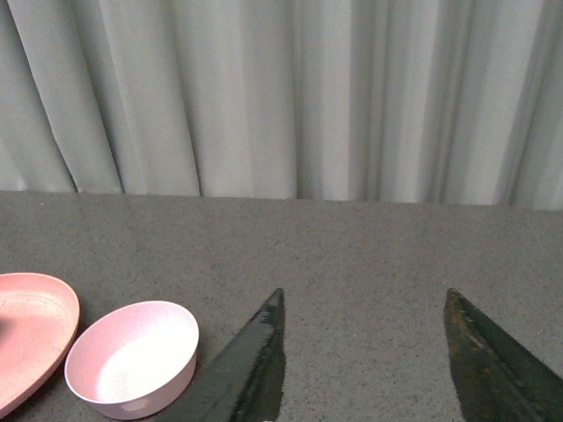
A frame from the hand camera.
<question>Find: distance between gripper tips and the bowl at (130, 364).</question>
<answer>41.9 centimetres</answer>
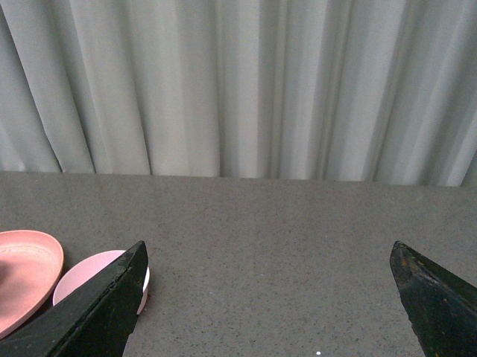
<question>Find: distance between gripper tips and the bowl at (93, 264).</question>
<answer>41.9 centimetres</answer>
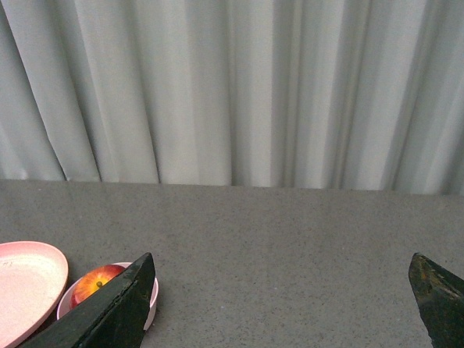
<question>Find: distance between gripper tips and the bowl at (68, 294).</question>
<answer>40.7 centimetres</answer>
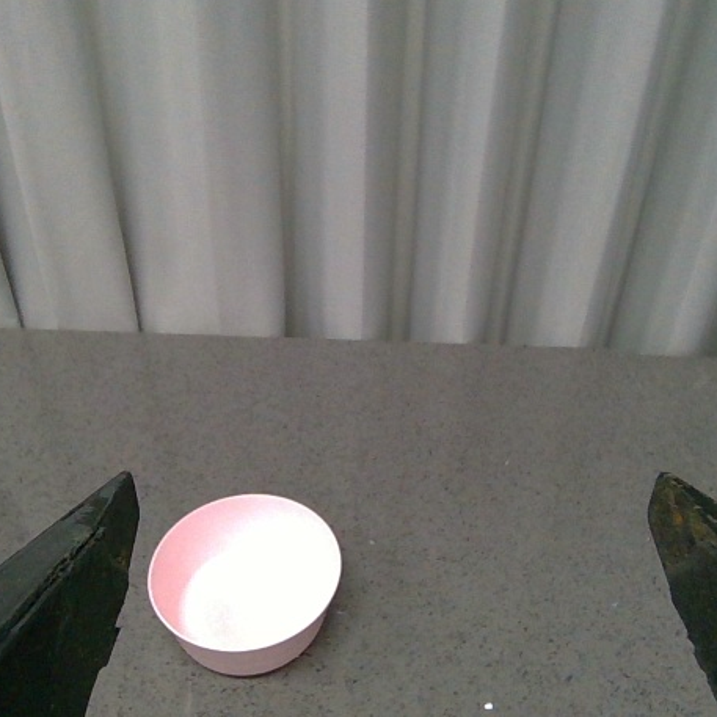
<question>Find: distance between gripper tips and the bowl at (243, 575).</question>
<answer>38.2 centimetres</answer>
